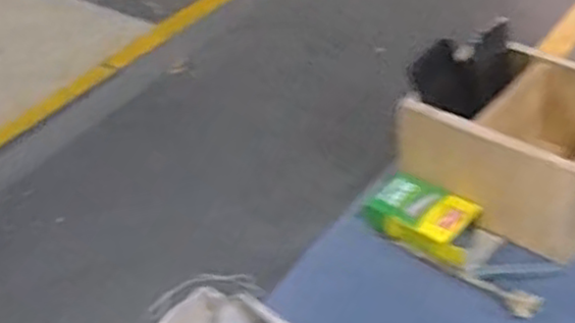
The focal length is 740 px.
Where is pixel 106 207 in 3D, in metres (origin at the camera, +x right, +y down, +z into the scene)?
(-0.513, 0.130, 2.106)

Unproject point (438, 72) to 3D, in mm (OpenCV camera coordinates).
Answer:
(186, -109, 905)

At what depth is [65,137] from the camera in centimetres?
236.2

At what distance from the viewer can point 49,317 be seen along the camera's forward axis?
1.95 meters

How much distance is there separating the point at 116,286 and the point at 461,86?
1.34 metres

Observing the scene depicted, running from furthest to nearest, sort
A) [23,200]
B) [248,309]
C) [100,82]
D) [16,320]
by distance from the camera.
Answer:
[100,82] > [23,200] > [16,320] > [248,309]

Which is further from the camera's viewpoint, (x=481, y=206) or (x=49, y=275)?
(x=49, y=275)

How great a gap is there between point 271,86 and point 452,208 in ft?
6.69

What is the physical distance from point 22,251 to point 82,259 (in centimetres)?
15.9

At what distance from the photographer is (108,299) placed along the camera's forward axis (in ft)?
6.46

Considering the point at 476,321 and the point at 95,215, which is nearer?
the point at 476,321

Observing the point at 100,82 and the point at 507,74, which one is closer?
the point at 507,74

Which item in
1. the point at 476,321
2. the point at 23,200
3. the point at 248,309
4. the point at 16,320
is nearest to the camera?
the point at 248,309

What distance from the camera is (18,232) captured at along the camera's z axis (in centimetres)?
206.5

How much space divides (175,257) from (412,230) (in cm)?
127.1

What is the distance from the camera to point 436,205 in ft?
2.74

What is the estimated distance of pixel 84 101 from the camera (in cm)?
252.2

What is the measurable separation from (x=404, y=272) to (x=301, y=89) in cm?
209.6

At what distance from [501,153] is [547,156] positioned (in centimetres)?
5.1

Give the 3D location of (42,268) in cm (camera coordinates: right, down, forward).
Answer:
(-66.4, 29.0, 201.6)

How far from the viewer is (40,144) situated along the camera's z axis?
92.59 inches

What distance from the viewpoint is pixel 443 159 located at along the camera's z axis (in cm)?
83.1

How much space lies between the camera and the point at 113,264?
2024 mm
